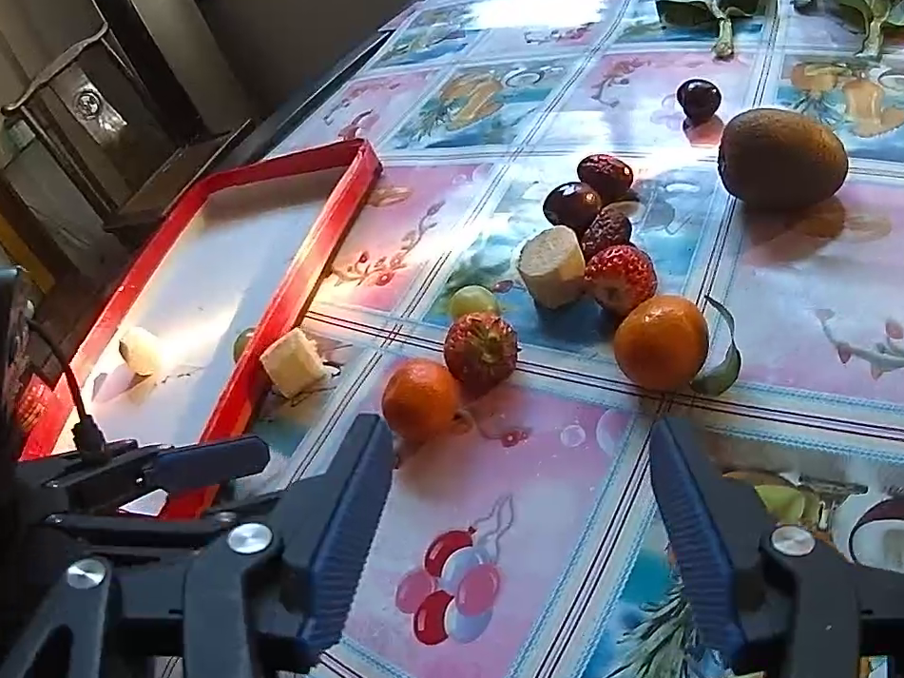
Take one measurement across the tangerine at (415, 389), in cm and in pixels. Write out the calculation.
Actual span ≈ 3.4 cm
Opposite edges: (402, 362), (440, 438)
Span in the image = √((440 − 402)² + (438 − 362)²) = 85 px
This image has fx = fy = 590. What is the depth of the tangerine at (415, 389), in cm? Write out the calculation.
Depth = focal length × actual span ÷ span in the image = 590 × 3.4 ÷ 85 = 23.6 cm
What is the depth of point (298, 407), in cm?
27.1
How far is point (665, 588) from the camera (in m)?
0.163
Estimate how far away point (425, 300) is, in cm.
29.8
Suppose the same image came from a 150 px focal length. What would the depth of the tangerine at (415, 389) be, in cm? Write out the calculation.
Depth = focal length × actual span ÷ span in the image = 150 × 3.4 ÷ 85 = 6.0 cm
